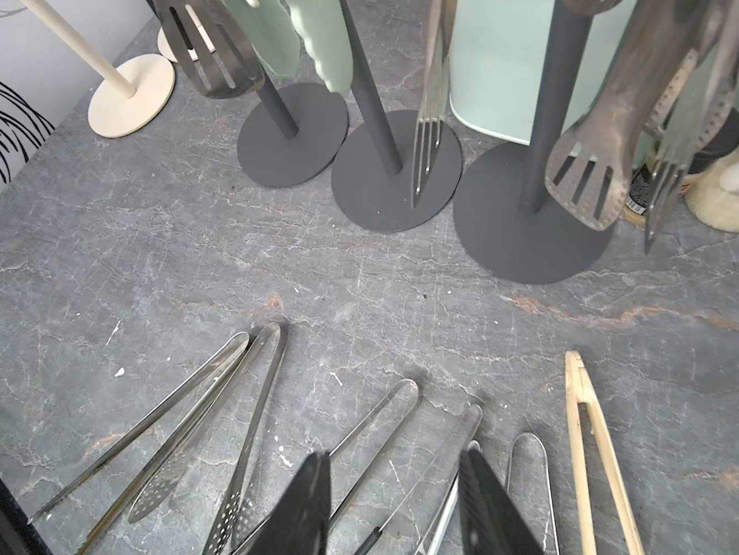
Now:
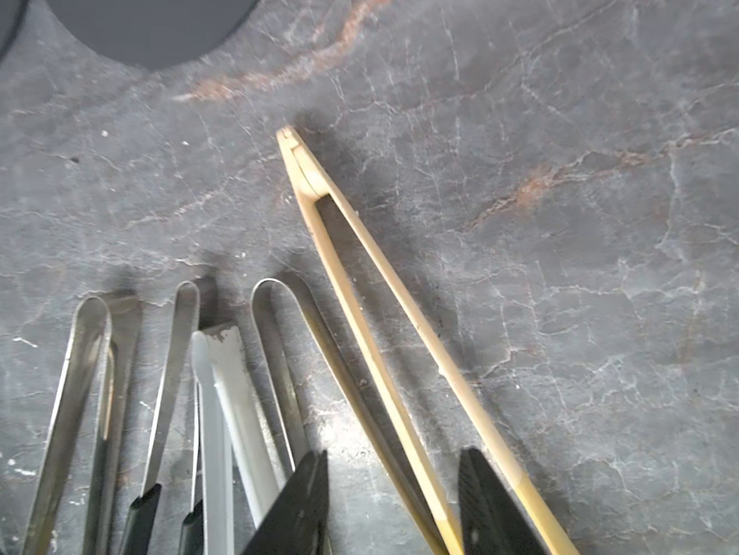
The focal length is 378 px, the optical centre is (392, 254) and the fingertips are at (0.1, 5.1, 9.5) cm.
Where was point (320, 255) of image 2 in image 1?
[568, 437]
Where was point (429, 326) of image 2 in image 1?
[635, 535]
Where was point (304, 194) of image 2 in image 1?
[577, 397]
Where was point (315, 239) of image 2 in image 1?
[571, 426]
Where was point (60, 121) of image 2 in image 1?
[426, 273]
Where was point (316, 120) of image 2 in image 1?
[587, 354]
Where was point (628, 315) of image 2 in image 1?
out of view
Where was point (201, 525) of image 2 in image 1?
out of view
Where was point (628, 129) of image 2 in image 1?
out of view
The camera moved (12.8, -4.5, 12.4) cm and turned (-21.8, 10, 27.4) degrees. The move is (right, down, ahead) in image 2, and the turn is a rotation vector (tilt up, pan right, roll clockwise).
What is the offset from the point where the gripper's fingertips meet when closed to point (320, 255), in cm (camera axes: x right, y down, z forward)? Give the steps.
In image 1: (568, 437)
Lens distortion: small
Without the rotation = (568, 437) rotated by (21.8, -10, -27.4) degrees = (510, 207)
Parallax in x = 510 - 320 = 190 px
Pixels from centre = 510 - 392 = 118 px
Depth = (focal length * move right - pixels from centre * move ahead) / parallax = (378 * 12.8 - 118 * 12.4) / 190 = (4838.4 - 1463.2) / 190 = 3375.2 / 190 = 17.8 cm
Right of the camera = (x - centre x) * depth / focal length = (320 - 392) * 17.8 / 378 = -3.4 cm
Down from the camera = (y - centre y) * depth / focal length = (255 - 254) * 17.8 / 378 = 0.0 cm
From the fingertips = (right, down, depth) - fingertips = (-3.4, 0.0, 17.8) - (0.1, 5.1, 9.5) = (-3.5, -5.1, 8.3) cm
Between the fingers? no
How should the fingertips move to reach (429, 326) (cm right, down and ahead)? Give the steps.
In image 1: (635, 535)
Lens distortion: small
Without the rotation = (635, 535) rotated by (21.8, -10, -27.4) degrees = (578, 250)
Parallax in x = 578 - 429 = 149 px
Pixels from centre = 578 - 392 = 186 px
Depth = (focal length * move right - pixels from centre * move ahead) / parallax = (378 * 12.8 - 186 * 12.4) / 149 = (4838.4 - 2306.4) / 149 = 2532 / 149 = 17.0 cm
Right of the camera: about 1.7 cm
Down from the camera: about 3.0 cm
From the fingertips = (right, down, depth) - fingertips = (1.7, 3.0, 17.0) - (0.1, 5.1, 9.5) = (1.6, -2.1, 7.5) cm
Between the fingers? no
